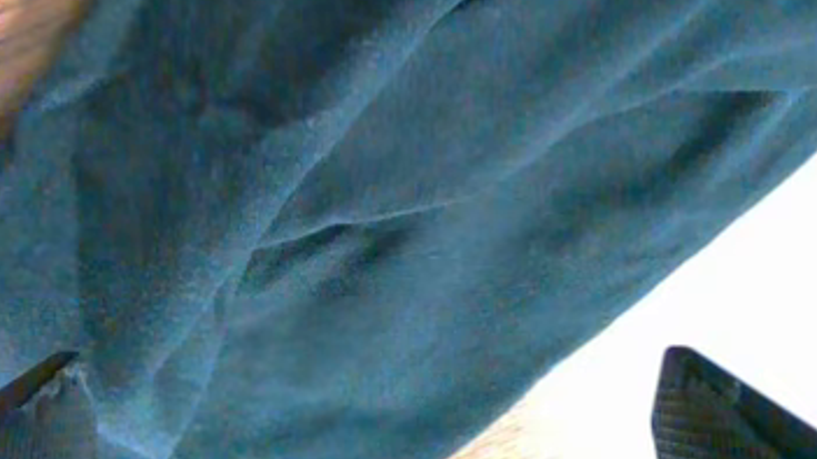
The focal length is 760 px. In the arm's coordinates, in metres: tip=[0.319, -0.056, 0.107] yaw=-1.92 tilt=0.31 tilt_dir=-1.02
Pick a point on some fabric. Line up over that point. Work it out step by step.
Fabric: at (448, 52)
Where the gripper would land: (304, 193)
Gap right in the picture: about 0.038 m
Gap up in the picture: about 0.030 m
Picture right, in the arm's axes = (cos(yaw), sin(yaw)) = (cos(-1.92), sin(-1.92)) = (-0.342, -0.940)
Picture up, in the arm's axes = (-sin(yaw), cos(yaw)) = (0.940, -0.342)
Move = gap right * picture right + gap up * picture up = 0.038 * (-0.342, -0.940) + 0.030 * (0.940, -0.342) = (0.015, -0.046) m
New position = tip + move = (0.319, -0.056) + (0.015, -0.046) = (0.334, -0.102) m
Length of the move = sqrt(0.015^2 + (-0.046)^2) = 0.048 m
Lined up to begin with (within 0.02 m)? 0.048 >= 0.02, so no
